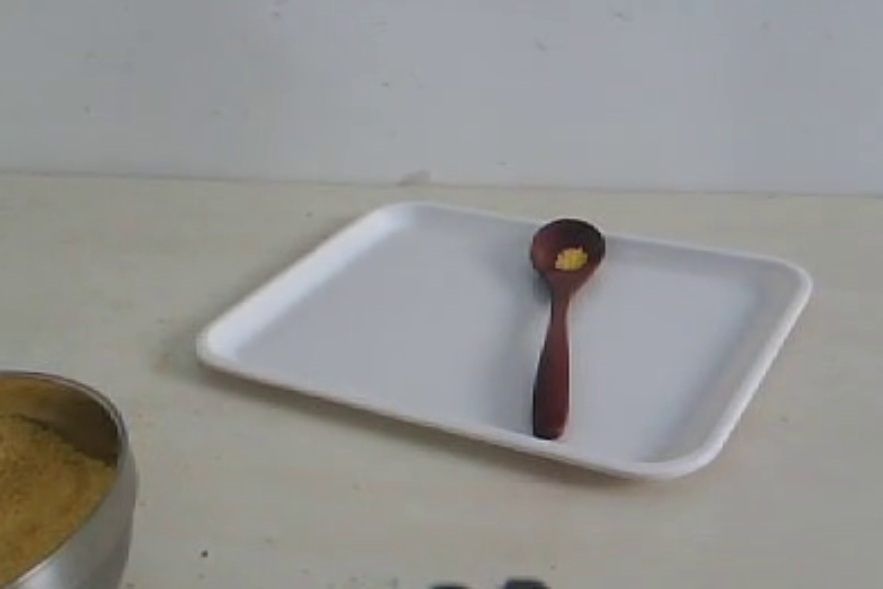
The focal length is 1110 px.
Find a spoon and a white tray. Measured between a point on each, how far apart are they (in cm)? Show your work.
Spoon: at (570, 249), depth ≈ 59.3 cm
White tray: at (414, 317), depth ≈ 56.2 cm
Gap across the image ≈ 8.9 cm
Depth gap = 59.3 - 56.2 = 3.1 cm
Straight-line distance = √(gap across the image² + depth gap²) = √(8.9² + 3.1²) = 9.4 cm
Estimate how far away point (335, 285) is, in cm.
59.6
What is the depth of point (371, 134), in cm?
69.8
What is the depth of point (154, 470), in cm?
46.8
